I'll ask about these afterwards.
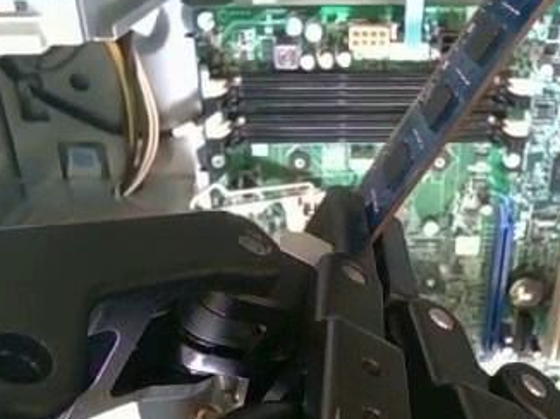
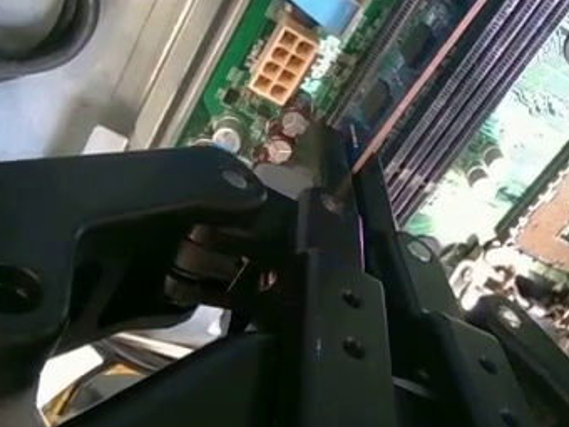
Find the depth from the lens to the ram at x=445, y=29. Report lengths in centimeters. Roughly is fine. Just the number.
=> 16
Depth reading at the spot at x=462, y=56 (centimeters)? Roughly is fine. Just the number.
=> 16
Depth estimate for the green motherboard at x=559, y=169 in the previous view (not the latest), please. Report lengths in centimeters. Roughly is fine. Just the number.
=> 35
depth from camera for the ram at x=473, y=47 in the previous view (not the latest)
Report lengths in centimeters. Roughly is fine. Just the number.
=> 14
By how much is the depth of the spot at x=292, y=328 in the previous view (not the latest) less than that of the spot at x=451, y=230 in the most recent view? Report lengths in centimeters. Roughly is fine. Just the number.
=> 8
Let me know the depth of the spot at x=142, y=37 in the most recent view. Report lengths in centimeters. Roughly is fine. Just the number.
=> 18
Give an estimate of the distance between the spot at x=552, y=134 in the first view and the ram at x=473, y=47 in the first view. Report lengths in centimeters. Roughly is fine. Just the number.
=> 24
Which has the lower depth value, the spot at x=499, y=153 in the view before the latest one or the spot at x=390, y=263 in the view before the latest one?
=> spot at x=390, y=263 in the view before the latest one
